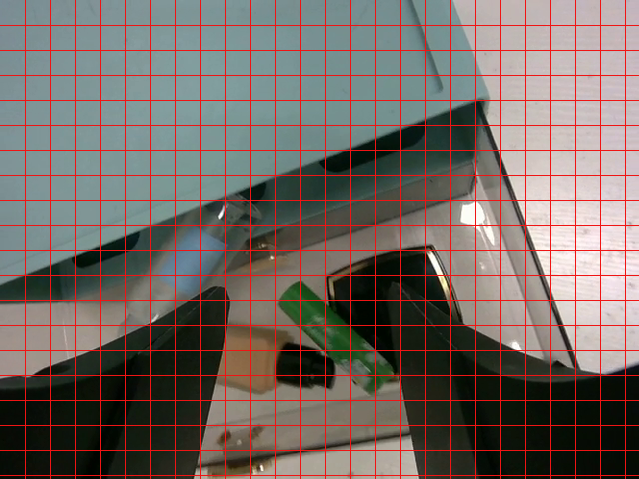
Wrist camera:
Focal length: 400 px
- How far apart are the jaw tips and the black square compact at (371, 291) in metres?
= 0.070
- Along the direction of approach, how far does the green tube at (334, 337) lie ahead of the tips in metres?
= 0.011
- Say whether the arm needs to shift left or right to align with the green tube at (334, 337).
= right
